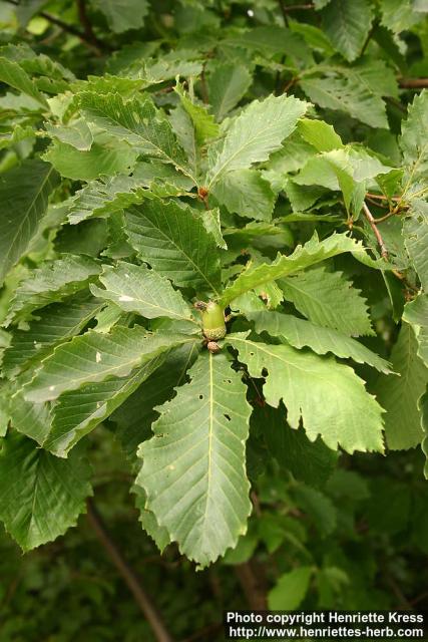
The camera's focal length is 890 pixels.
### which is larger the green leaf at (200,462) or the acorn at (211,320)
the green leaf

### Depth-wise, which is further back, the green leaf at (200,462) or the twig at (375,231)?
the twig

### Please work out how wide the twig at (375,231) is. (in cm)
around 0.4 cm

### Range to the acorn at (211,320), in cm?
around 57.5 cm

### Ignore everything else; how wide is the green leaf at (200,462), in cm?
around 6.0 cm

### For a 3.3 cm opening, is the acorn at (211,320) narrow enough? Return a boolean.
true

